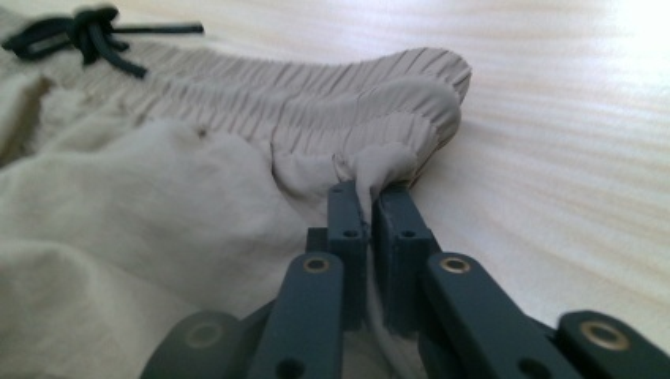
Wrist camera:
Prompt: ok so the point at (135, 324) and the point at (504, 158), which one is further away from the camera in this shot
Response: Farther: the point at (504, 158)

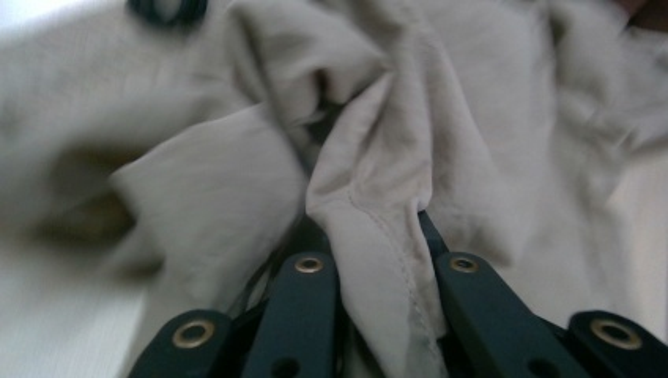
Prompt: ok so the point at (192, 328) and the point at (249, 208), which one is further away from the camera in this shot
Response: Farther: the point at (249, 208)

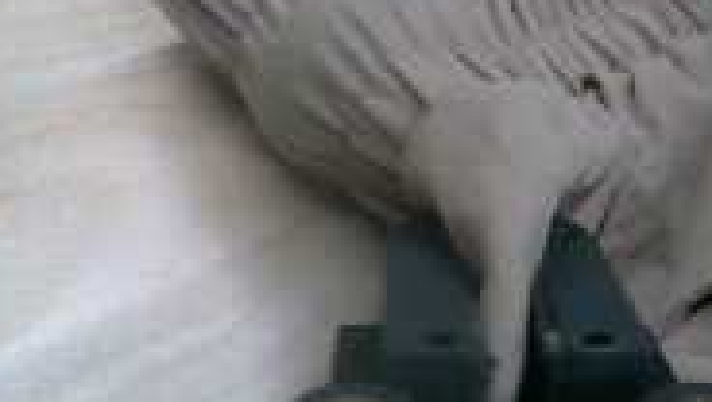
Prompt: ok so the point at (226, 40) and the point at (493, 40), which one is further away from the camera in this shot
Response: Farther: the point at (493, 40)

